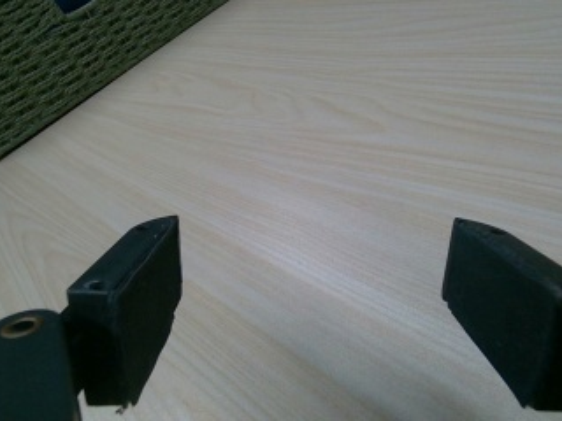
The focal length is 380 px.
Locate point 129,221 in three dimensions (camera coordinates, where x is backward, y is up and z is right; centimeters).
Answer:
(-23.9, -0.7, -9.6)

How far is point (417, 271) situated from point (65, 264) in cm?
20.1

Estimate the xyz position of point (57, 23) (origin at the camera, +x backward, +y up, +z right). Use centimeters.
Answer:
(-36.9, 18.4, -22.1)

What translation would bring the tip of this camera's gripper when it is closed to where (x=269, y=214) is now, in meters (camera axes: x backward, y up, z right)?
(-0.091, 0.004, -0.013)

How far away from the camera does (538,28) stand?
9.43 inches

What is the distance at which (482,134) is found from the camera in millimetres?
194

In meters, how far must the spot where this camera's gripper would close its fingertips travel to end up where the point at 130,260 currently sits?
0.053

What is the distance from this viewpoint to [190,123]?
300 mm

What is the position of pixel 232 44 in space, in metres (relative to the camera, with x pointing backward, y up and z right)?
(-0.385, 0.168, -0.049)

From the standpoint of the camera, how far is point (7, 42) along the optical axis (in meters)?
0.347

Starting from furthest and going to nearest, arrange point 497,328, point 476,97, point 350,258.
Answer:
1. point 476,97
2. point 350,258
3. point 497,328

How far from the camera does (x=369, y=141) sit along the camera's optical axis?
21.7 cm

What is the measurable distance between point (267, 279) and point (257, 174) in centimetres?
7.6

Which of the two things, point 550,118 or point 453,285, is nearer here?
point 453,285

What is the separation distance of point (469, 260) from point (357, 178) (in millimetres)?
117

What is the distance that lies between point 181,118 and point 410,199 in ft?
0.670

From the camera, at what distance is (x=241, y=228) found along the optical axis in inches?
8.00

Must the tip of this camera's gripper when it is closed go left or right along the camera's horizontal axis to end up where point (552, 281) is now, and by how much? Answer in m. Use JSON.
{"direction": "right", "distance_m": 0.040}

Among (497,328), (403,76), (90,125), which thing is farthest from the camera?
(90,125)

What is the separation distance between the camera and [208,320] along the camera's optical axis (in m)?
0.170

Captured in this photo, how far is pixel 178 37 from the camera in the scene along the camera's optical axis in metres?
0.458

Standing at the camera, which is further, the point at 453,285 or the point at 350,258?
the point at 350,258

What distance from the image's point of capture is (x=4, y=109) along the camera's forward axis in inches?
14.19

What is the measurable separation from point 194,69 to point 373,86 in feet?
0.648

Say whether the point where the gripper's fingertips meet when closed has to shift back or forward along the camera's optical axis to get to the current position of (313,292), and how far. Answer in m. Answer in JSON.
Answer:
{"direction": "forward", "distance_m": 0.051}

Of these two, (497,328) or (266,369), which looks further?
(266,369)

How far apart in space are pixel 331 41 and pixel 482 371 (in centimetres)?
27.8
